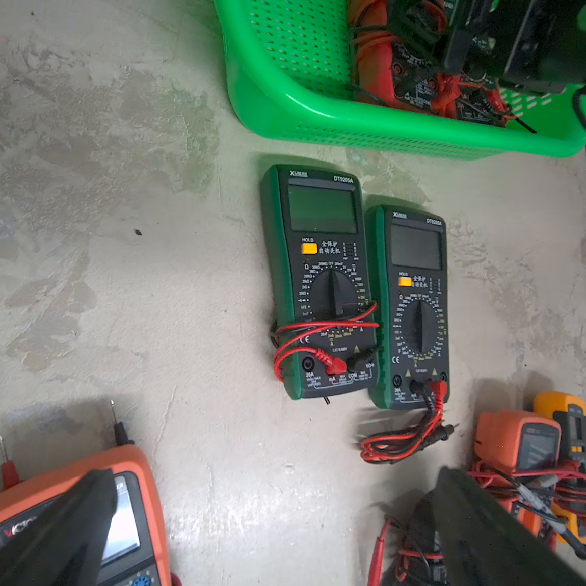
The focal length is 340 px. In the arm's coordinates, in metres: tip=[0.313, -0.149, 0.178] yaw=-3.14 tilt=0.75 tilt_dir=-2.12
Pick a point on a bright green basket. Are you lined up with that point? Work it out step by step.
Bright green basket: at (287, 39)
Going straight down, the gripper lands at: (181, 405)
Offset right in the picture ≈ 0.076 m
Offset up in the picture ≈ 0.287 m
Picture right, in the arm's axes = (cos(yaw), sin(yaw)) = (cos(-3.14), sin(-3.14)) = (-1.000, -0.002)
Picture up, in the arm's axes = (-sin(yaw), cos(yaw)) = (0.002, -1.000)
Move = offset right · picture right + offset up · picture up = 0.076 · (-1.000, -0.002) + 0.287 · (0.002, -1.000) = (-0.075, -0.287) m
Target = tip + move = (0.313, -0.149) + (-0.075, -0.287) = (0.238, -0.436) m
Distance to move = √((-0.075)² + (-0.287)²) = 0.297 m
Lined up (within 0.02 m)? 0.297 ≥ 0.02, so no
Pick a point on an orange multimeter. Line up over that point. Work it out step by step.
Orange multimeter: at (136, 573)
Going straight down, the gripper lands at: (181, 405)
Offset right in the picture ≈ -0.026 m
Offset up in the picture ≈ -0.073 m
Picture right, in the arm's axes = (cos(yaw), sin(yaw)) = (cos(-3.14), sin(-3.14)) = (-1.000, -0.002)
Picture up, in the arm's axes = (-sin(yaw), cos(yaw)) = (0.002, -1.000)
Move = offset right · picture right + offset up · picture up = -0.026 · (-1.000, -0.002) + (-0.073) · (0.002, -1.000) = (0.026, 0.073) m
Target = tip + move = (0.313, -0.149) + (0.026, 0.073) = (0.339, -0.076) m
Distance to move = √(0.026² + 0.073²) = 0.077 m
Lined up already (within 0.02 m)? 0.077 ≥ 0.02, so no
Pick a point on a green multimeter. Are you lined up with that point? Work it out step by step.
Green multimeter: at (409, 247)
Going straight down, the gripper lands at: (181, 405)
Offset right in the picture ≈ 0.189 m
Offset up in the picture ≈ 0.121 m
Picture right, in the arm's axes = (cos(yaw), sin(yaw)) = (cos(-3.14), sin(-3.14)) = (-1.000, -0.002)
Picture up, in the arm's axes = (-sin(yaw), cos(yaw)) = (0.002, -1.000)
Move = offset right · picture right + offset up · picture up = 0.189 · (-1.000, -0.002) + 0.121 · (0.002, -1.000) = (-0.189, -0.121) m
Target = tip + move = (0.313, -0.149) + (-0.189, -0.121) = (0.124, -0.270) m
Distance to move = √((-0.189)² + (-0.121)²) = 0.224 m
Lined up (within 0.02 m)? 0.224 ≥ 0.02, so no
